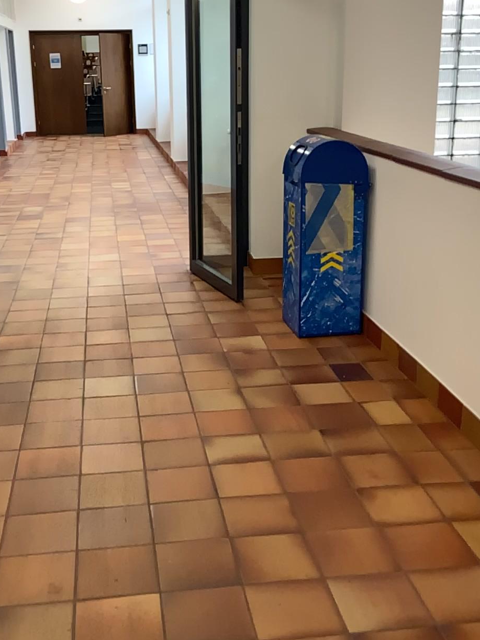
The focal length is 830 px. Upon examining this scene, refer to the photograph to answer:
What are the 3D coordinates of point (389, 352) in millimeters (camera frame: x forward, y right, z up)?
(4378, 770, -168)

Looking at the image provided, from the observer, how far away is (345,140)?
4.55 m

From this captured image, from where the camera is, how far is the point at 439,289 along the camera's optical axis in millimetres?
3733

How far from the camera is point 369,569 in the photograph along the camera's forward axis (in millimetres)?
2586

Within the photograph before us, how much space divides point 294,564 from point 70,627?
70 centimetres

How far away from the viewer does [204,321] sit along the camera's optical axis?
4906mm

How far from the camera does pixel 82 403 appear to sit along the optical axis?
376cm

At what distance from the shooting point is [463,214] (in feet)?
11.3

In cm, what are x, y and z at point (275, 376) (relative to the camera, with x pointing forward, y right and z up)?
(412, 17, -28)

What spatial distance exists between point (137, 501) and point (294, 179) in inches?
90.2

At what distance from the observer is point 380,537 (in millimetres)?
2750

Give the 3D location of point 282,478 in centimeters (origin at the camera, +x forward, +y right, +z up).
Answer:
(313, 16, -59)

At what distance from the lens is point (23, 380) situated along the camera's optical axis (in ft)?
13.1

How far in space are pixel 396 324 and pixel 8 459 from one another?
2.08 metres

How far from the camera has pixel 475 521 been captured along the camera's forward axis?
2.85 metres
